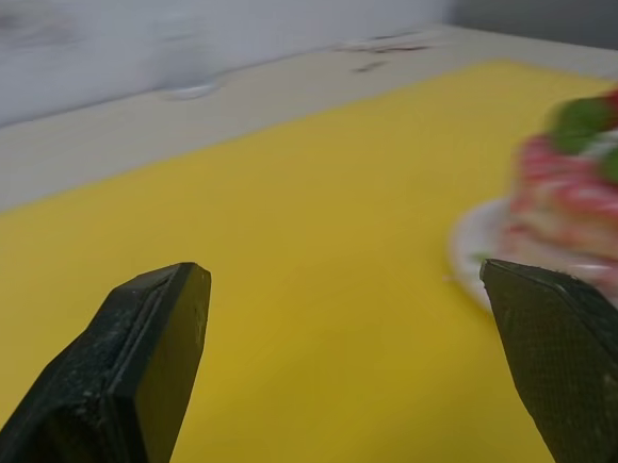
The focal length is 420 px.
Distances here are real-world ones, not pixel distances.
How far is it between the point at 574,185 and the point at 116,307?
183mm

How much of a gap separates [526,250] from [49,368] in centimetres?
20.1

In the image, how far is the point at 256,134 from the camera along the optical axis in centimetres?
39.7

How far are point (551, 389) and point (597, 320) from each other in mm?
16

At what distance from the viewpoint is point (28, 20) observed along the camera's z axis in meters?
0.486

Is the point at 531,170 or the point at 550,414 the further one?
the point at 531,170

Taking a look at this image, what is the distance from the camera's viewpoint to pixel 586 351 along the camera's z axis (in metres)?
0.064

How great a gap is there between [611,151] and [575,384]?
0.143m

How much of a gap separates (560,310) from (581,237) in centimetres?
13.1

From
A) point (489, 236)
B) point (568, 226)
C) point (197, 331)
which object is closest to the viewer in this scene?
point (197, 331)

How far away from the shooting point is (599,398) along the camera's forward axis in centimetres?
6.1

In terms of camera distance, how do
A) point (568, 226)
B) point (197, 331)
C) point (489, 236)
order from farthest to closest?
1. point (489, 236)
2. point (568, 226)
3. point (197, 331)

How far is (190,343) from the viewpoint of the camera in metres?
0.081

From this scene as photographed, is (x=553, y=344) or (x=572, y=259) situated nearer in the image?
(x=553, y=344)

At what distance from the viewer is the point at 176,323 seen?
7.2 cm

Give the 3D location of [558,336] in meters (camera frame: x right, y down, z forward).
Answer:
(0.042, 0.018, 0.071)

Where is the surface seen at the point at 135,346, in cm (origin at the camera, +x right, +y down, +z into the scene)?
(-2.5, 1.7, 6.1)

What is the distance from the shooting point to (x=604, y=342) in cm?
6.1

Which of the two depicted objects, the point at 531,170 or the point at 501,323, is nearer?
the point at 501,323

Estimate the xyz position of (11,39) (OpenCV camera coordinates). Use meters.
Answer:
(-0.341, -0.220, 0.485)

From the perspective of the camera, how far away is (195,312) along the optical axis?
8.6cm

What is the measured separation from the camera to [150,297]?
0.072 meters
